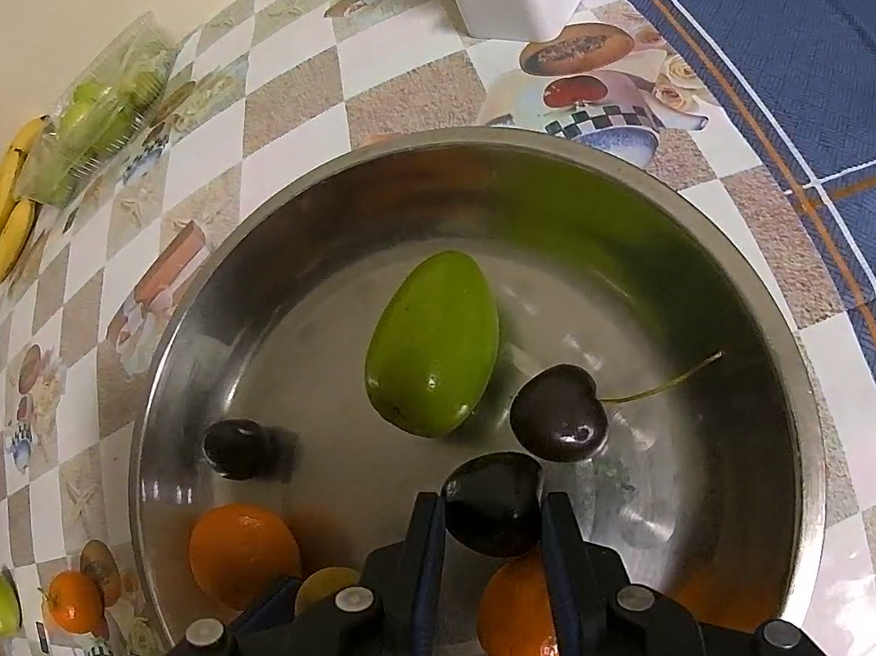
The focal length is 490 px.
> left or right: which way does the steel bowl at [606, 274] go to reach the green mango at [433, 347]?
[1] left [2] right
[1]
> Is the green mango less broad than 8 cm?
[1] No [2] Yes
[2]
